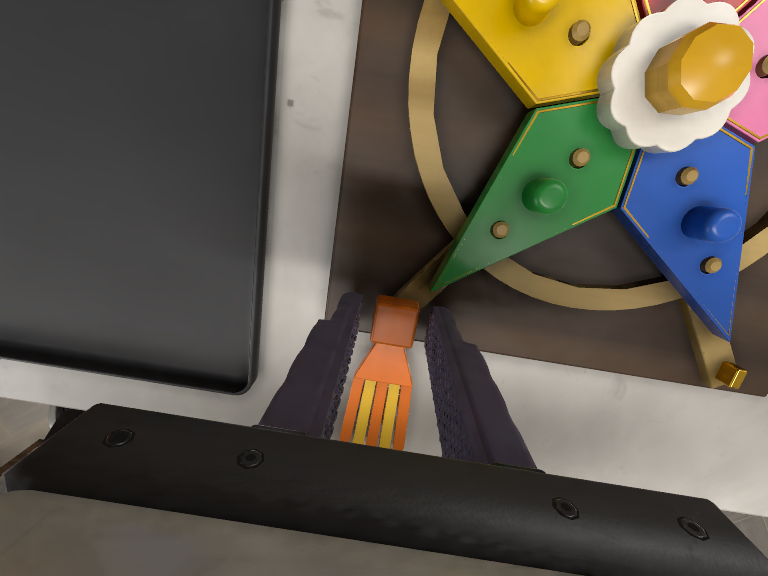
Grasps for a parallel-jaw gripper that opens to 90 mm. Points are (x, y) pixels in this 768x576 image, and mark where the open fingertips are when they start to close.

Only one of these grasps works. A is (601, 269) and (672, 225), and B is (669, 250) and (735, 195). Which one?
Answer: B

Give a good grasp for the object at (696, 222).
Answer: [[686, 261], [717, 181]]

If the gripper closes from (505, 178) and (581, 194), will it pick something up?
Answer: Yes

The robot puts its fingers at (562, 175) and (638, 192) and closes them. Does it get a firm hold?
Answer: No

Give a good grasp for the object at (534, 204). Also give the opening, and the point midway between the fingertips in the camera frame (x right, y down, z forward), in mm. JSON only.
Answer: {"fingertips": [[530, 235], [550, 154]], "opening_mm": 38, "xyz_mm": [75, -44, 175]}

